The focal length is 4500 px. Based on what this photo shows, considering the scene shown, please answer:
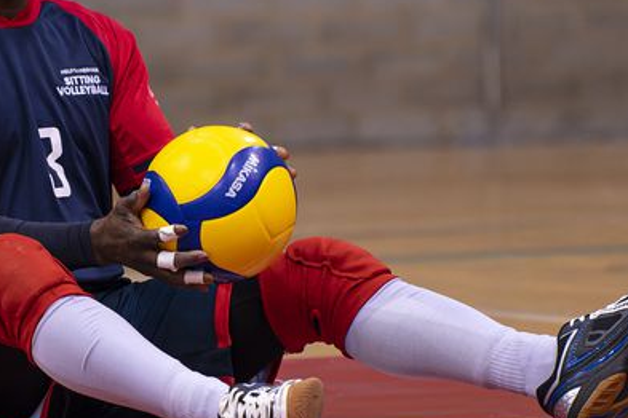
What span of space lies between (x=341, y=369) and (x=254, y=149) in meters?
2.41

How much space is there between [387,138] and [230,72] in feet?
3.45

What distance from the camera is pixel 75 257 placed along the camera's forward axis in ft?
25.8

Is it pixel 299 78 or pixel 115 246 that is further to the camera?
pixel 299 78

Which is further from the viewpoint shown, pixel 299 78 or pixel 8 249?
pixel 299 78

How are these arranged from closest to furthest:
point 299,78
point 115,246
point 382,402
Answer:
point 115,246
point 382,402
point 299,78

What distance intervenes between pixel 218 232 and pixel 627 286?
5.91 meters

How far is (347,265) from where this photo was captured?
325 inches

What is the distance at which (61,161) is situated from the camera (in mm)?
8677

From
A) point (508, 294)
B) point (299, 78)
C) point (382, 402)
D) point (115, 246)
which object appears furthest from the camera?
point (299, 78)

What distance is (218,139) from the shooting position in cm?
810

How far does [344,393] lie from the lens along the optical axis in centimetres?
967

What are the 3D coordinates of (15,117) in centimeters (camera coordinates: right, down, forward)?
(-57, -17, 855)

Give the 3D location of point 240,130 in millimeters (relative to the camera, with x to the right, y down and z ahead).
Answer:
(-135, -145, 8264)

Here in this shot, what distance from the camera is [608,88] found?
26784mm

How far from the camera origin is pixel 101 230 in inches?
305

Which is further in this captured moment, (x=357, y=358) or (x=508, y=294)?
(x=508, y=294)

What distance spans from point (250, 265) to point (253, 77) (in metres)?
18.1

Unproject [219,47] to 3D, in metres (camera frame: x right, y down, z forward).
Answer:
(-0.54, -0.94, 26.00)

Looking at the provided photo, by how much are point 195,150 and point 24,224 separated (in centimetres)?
33

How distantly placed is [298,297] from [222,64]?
17.8 m

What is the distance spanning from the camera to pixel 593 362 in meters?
7.87

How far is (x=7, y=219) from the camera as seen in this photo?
8.08 m
